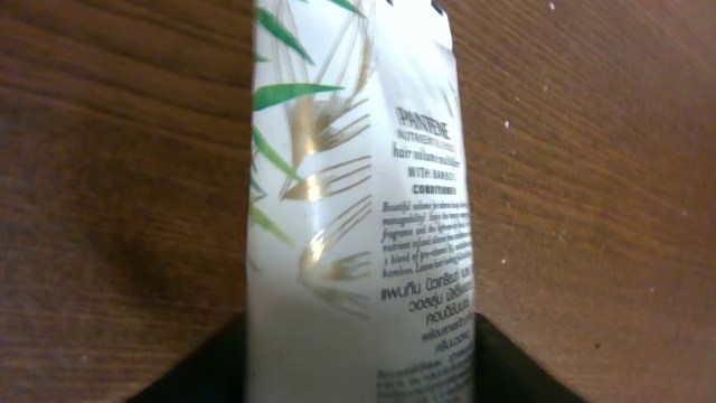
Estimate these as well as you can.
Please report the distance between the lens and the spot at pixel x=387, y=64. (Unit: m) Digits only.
0.076
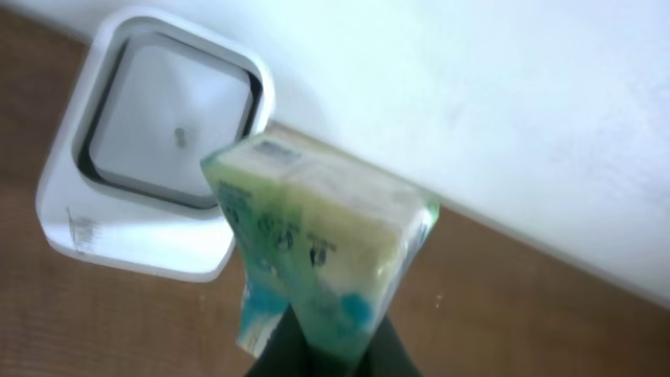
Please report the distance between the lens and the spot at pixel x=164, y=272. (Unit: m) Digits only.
0.209
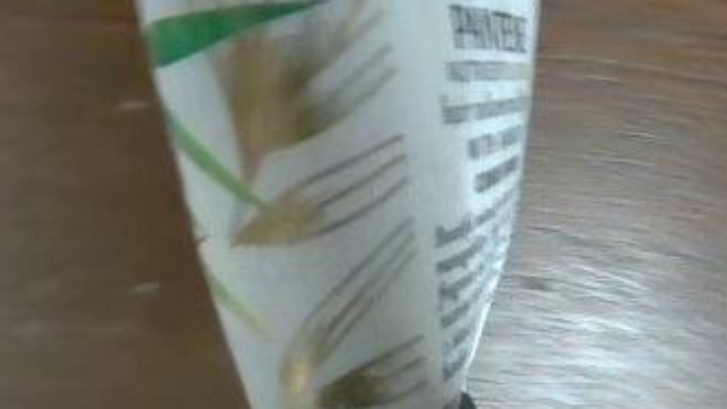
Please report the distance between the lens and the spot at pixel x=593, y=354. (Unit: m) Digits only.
0.150
